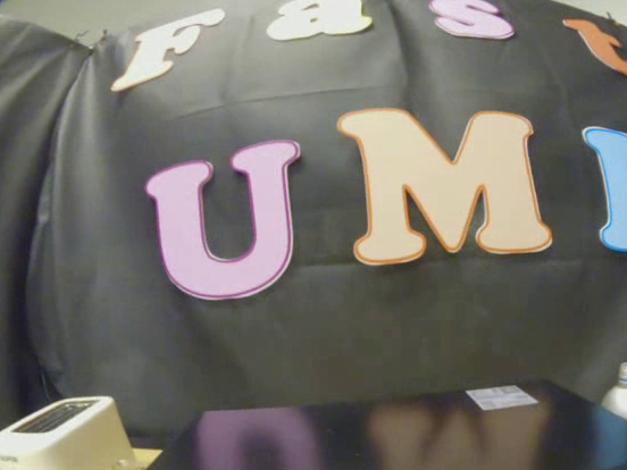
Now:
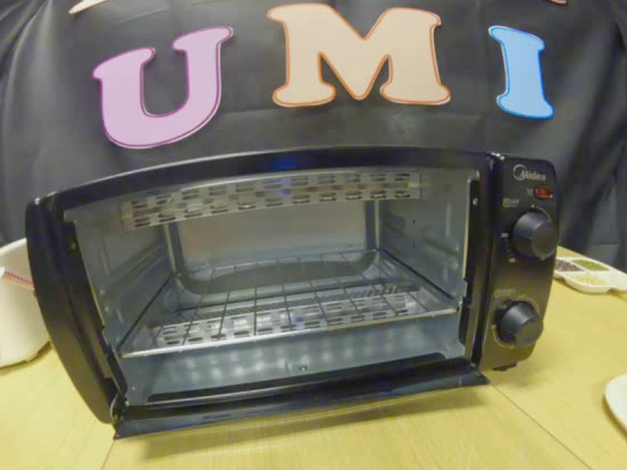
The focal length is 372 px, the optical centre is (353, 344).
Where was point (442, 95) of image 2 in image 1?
[543, 238]
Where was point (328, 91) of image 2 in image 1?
[418, 242]
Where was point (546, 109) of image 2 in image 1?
out of view
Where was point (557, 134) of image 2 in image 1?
out of view
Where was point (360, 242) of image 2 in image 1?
out of view
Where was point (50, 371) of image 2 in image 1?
out of view
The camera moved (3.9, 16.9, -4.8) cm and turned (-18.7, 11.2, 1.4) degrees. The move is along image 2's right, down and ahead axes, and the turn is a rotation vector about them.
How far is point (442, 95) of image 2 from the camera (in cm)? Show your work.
Same point in image 1: (543, 238)
Lens distortion: too large to triangulate
Estimated depth: about 56.0 cm
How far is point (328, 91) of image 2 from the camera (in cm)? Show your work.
Same point in image 1: (418, 242)
Lens distortion: too large to triangulate
Estimated depth: about 52.6 cm
